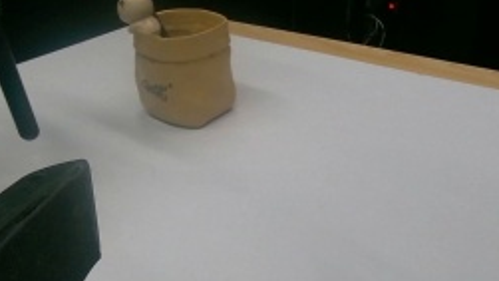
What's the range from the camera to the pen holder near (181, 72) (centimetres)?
I'd say 32.4 centimetres.
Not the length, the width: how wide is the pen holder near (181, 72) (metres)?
Somewhere near 0.074 metres.
